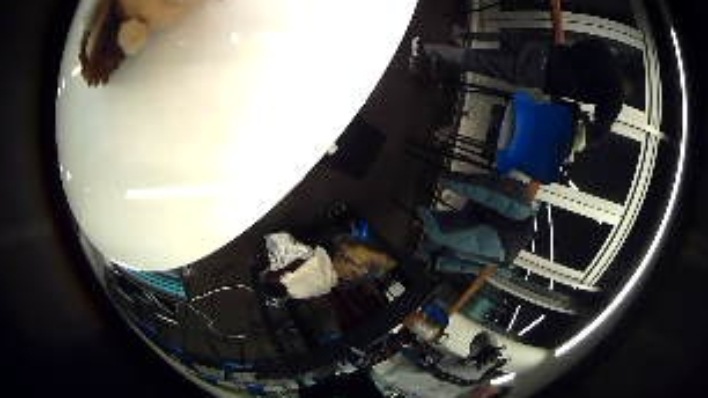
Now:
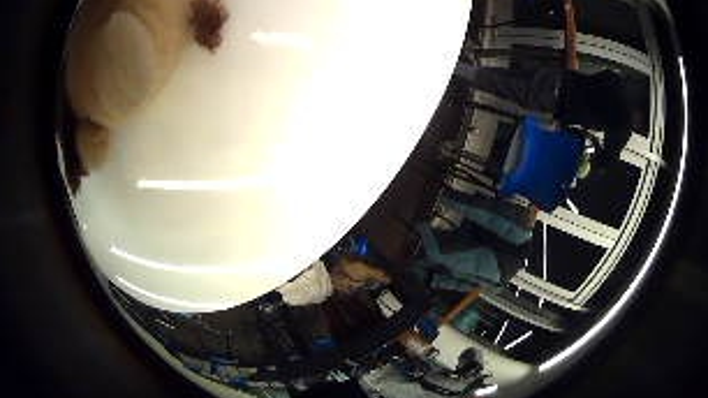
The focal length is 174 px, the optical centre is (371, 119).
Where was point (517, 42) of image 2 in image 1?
[505, 26]
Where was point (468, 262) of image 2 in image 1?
[470, 241]
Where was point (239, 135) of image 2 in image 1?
[234, 54]
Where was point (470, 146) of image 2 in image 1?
[465, 130]
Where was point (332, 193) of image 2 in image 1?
[303, 111]
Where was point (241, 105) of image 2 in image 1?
[237, 33]
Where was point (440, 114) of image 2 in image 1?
[431, 99]
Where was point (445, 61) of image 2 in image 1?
[399, 13]
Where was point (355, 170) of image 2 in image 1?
[322, 92]
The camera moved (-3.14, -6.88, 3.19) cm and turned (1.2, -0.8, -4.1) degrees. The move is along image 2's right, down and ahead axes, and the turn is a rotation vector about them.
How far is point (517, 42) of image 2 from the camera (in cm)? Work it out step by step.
Same point in image 1: (505, 26)
Lens distortion: too large to triangulate
Depth ≈ 168.4 cm
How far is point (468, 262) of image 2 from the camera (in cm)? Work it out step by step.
Same point in image 1: (470, 241)
Lens distortion: too large to triangulate
Depth ≈ 68.6 cm
